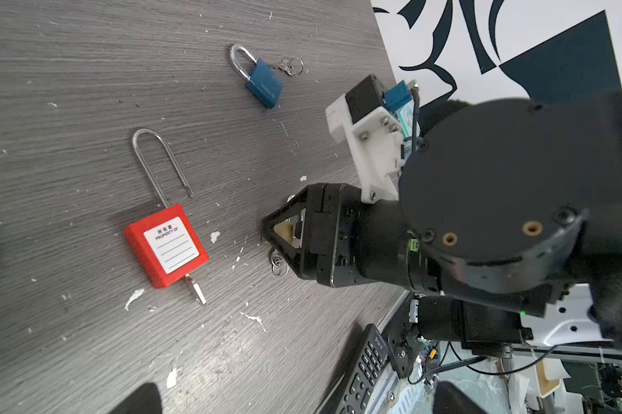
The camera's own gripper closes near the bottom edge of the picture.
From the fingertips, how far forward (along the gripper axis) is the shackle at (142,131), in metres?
0.163
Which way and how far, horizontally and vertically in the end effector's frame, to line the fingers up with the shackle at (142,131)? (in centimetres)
11.1 to the left, 6.1 up
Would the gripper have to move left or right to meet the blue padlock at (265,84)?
left
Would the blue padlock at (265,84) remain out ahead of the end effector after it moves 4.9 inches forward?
Yes
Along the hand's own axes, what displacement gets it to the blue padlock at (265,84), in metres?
0.026 to the left, 0.092 up, 0.273 forward
